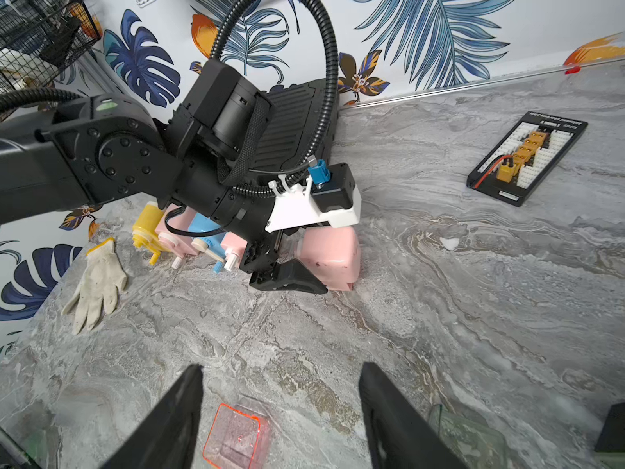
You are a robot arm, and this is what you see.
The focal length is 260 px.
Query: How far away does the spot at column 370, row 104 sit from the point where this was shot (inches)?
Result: 23.3 inches
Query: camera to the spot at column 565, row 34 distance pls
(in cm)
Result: 50.5 centimetres
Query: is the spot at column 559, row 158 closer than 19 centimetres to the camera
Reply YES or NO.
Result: NO
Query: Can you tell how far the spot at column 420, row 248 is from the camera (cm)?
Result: 37.3 centimetres
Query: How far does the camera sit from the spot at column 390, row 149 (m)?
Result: 0.493 metres
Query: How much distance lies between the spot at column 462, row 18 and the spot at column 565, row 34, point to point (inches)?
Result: 6.8 inches
